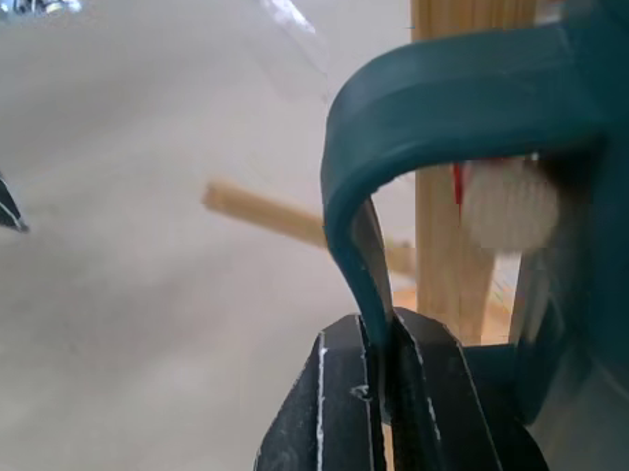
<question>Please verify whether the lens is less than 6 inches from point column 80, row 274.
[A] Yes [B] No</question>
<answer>[B] No</answer>
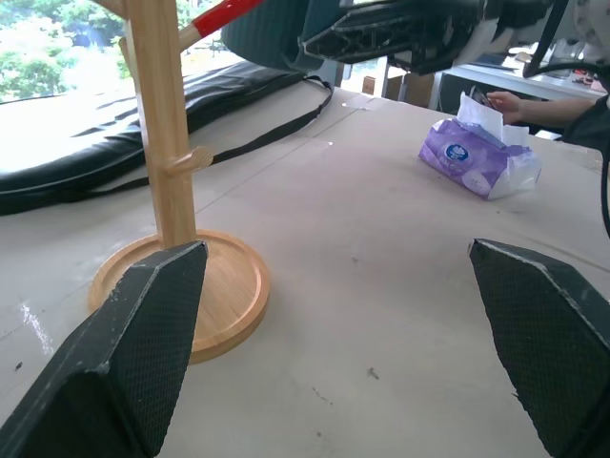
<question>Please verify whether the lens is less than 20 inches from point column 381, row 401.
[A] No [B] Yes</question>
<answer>[B] Yes</answer>
